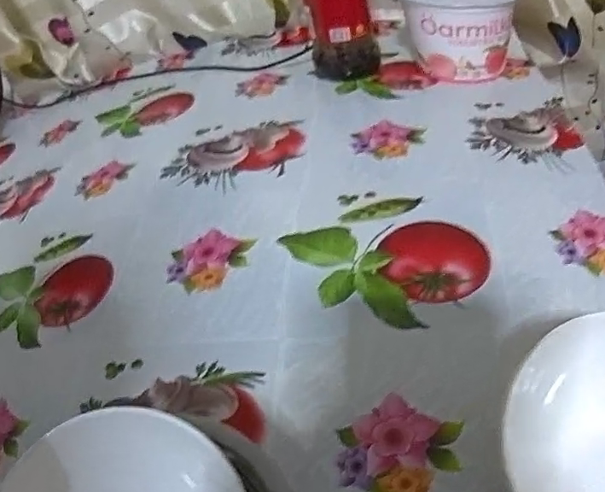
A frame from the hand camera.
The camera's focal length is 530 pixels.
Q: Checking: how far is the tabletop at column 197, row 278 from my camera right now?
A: ~331 millimeters
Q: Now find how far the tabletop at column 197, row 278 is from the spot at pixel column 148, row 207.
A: ~102 millimeters
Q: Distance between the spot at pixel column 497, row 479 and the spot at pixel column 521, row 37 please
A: ~498 millimeters
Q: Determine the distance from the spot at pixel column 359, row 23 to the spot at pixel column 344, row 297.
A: ~285 millimeters
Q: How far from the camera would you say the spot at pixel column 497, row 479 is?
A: ~204 millimeters
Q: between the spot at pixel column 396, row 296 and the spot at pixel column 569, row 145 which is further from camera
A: The spot at pixel column 569, row 145
